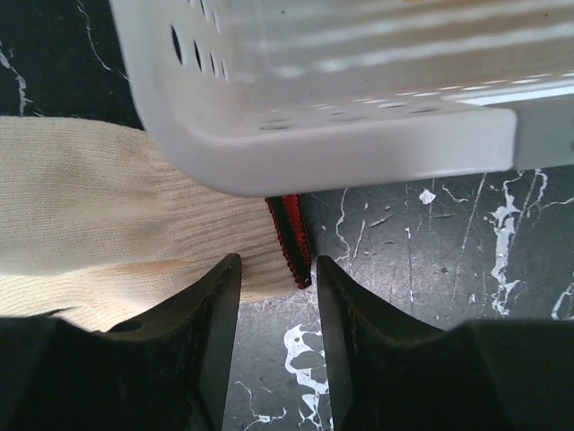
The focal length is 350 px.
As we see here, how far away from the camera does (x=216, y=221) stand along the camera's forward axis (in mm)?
145

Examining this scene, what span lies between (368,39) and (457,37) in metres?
0.034

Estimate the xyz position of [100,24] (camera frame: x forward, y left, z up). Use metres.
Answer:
(0.130, 0.067, 0.073)

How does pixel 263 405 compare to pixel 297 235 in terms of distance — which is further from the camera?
pixel 263 405

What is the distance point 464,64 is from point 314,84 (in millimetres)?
58

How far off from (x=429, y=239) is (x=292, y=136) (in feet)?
0.386

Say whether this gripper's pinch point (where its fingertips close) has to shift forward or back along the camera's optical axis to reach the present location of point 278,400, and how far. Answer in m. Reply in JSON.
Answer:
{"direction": "forward", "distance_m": 0.034}

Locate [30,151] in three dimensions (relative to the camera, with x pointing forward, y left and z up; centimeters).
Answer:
(13.4, 9.6, 2.6)

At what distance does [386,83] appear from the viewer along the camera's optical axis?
0.134 m

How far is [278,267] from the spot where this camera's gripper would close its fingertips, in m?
0.003

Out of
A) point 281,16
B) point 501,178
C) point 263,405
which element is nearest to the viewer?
point 281,16

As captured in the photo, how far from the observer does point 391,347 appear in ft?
0.172

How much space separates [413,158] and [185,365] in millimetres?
59

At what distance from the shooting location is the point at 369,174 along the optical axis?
0.202 feet

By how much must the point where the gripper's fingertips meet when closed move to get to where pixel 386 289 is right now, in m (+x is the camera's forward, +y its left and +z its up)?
(0.012, -0.050, -0.014)

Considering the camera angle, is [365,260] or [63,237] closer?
[63,237]

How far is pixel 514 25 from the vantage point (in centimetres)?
12.8

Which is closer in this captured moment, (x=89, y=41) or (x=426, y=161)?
(x=426, y=161)

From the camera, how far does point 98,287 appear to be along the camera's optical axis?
6.09 inches

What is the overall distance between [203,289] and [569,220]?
160 mm

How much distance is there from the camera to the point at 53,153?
0.440ft

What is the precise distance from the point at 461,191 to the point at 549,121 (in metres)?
0.095

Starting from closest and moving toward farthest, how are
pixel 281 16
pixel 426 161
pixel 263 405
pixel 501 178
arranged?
pixel 426 161, pixel 281 16, pixel 501 178, pixel 263 405

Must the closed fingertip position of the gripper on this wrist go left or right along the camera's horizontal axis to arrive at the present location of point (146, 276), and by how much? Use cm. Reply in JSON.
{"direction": "left", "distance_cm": 5.7}

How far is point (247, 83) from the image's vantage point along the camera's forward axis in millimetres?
134

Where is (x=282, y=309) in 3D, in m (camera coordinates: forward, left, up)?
(0.167, -0.001, -0.043)

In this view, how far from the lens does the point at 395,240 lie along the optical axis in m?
0.156
